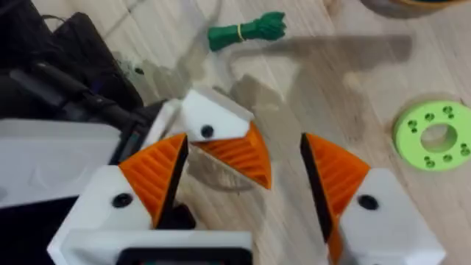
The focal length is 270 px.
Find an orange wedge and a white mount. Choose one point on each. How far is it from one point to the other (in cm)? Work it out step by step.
Orange wedge: pixel (235, 154), depth ~ 21.2 cm
White mount: pixel (213, 118), depth ~ 19.4 cm
Offset across the image ~ 3.3 cm
Depth offset = 21.2 - 19.4 = 1.8 cm
Total distance = sqrt(offset across the image**2 + depth offset**2) = sqrt(3.3**2 + 1.8**2) = 3.8 cm
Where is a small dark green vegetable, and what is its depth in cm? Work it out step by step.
Position in the image: (246, 30)
Edge pixels: (207, 38), (285, 23)
Apparent size = sqrt((285 - 207)**2 + (38 - 23)**2) = 79 px
Actual size ~ 9.6 cm
Distance from the camera = focal length * actual size / apparent size = 270 * 9.6 / 79 = 32.8 cm
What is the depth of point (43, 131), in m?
0.164
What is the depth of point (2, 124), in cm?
14.9
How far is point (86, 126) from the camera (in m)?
0.192
